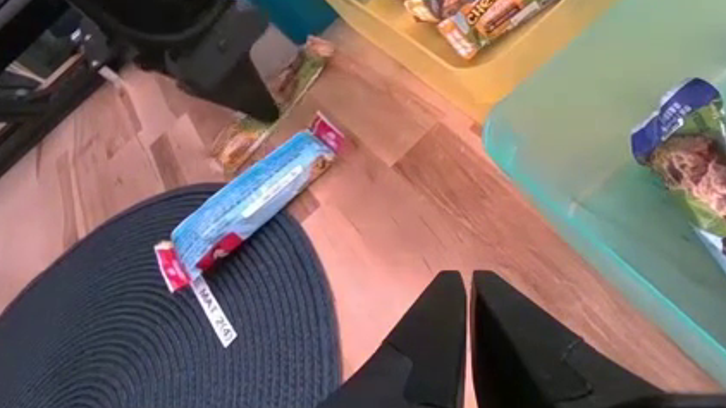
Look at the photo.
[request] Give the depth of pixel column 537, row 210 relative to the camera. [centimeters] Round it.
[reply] 25 centimeters.
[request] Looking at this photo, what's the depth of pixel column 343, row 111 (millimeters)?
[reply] 376 millimeters.
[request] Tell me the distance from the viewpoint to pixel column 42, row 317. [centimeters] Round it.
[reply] Depth: 44 centimeters.
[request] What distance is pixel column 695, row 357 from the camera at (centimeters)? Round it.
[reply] Estimated at 18 centimeters.
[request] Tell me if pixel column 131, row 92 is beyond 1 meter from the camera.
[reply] nope
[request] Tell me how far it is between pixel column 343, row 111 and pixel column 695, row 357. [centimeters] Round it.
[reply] Roughly 26 centimeters in a straight line.
